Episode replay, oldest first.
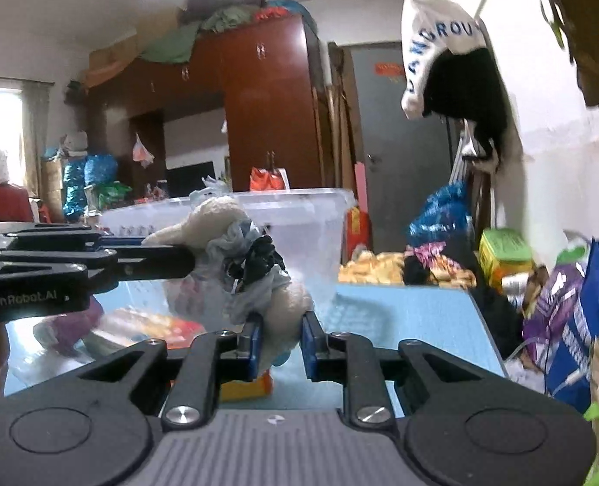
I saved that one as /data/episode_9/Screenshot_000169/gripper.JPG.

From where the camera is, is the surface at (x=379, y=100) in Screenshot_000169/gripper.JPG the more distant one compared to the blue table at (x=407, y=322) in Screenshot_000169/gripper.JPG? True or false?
True
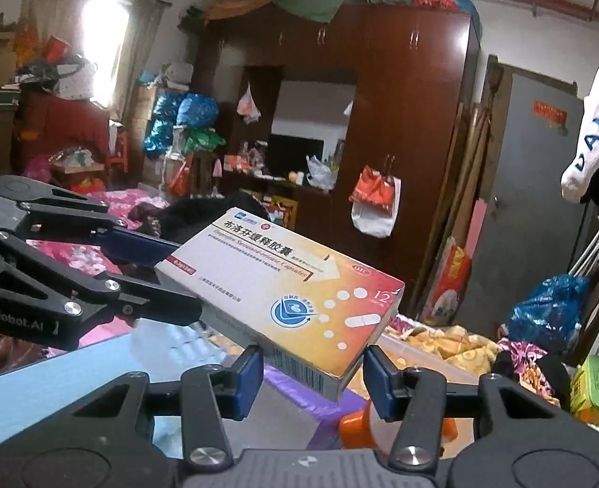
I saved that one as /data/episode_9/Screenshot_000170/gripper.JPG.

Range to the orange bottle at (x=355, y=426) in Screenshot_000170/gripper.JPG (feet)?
0.7 ft
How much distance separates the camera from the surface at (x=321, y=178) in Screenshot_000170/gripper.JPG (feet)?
9.1 ft
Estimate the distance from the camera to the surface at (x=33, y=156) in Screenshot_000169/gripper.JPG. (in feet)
8.8 ft
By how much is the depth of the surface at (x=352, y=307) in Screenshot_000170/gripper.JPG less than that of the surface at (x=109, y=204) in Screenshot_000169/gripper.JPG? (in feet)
8.7 ft
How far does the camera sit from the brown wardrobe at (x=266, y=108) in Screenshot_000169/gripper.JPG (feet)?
8.2 ft
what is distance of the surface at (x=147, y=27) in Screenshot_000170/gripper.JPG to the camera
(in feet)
9.9 ft
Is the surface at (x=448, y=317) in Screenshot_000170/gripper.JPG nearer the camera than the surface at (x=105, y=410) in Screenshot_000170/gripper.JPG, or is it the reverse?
The surface at (x=105, y=410) in Screenshot_000170/gripper.JPG
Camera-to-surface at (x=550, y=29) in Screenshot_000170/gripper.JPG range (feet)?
6.4 ft
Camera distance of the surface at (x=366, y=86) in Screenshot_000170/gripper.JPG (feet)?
7.8 ft
